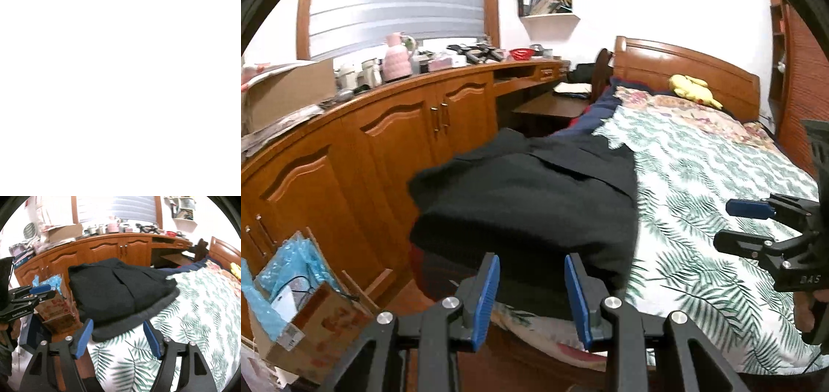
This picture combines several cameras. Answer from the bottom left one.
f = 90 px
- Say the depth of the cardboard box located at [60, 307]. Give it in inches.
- 23.8 inches
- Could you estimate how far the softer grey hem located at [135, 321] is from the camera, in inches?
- 9.7 inches
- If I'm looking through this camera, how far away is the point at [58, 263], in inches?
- 25.2 inches
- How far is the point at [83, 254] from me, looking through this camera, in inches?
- 27.7 inches
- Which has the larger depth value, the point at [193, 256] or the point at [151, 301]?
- the point at [193, 256]
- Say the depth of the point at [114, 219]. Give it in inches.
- 32.5 inches
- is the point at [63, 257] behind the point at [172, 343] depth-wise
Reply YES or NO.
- YES
